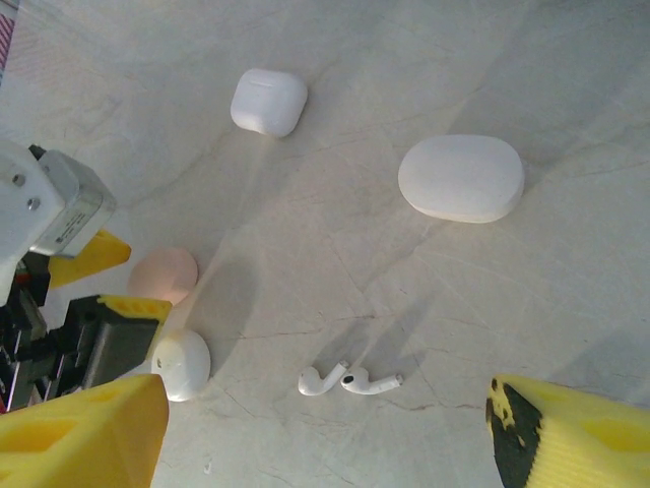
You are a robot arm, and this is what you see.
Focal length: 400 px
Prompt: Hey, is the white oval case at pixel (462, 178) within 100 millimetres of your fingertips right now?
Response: No

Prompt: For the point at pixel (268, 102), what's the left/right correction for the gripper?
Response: 38 millimetres to the left

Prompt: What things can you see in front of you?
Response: Two white earbuds, two white cases, a rounded white object, a pinkish round object, another robot gripper

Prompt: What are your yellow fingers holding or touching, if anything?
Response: They don't appear to be holding anything; the space between them is open.

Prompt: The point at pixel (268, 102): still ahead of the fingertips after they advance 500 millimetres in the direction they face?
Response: No

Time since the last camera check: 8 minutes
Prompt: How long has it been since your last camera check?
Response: 8 minutes

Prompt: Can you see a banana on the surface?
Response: No, there isn't one.

